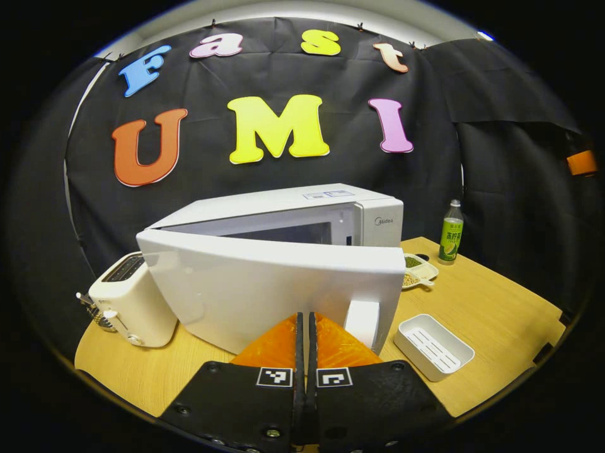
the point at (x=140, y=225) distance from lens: 552mm.
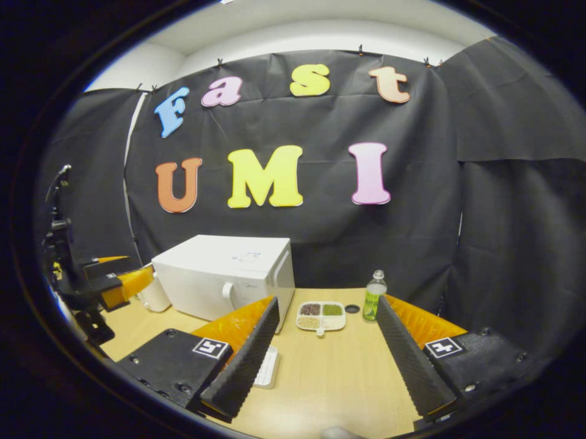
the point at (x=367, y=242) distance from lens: 830mm.
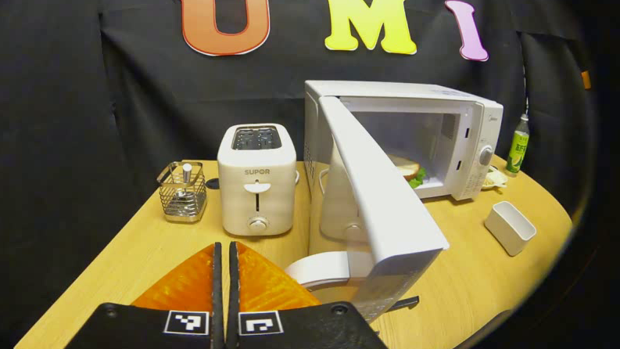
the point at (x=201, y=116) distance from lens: 696mm.
